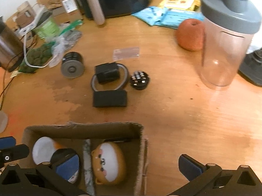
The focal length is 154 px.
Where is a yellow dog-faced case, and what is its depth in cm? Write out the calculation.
Pixel: (109, 163)
Endpoints: (104, 142), (113, 185)
Span in pixels = sqrt((113 - 104)**2 + (185 - 142)**2) = 44 px
Real span ~ 6.7 cm
Distance = focal length * real span / span in pixels = 154 * 6.7 / 44 = 23.4 cm
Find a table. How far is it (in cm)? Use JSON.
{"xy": [192, 119], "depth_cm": 25.7}
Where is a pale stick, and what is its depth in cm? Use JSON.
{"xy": [87, 160], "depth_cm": 26.8}
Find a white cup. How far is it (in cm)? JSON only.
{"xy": [42, 150], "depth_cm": 23.8}
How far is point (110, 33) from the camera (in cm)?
42.4
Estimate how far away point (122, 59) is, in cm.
35.5
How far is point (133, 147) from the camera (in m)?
0.261
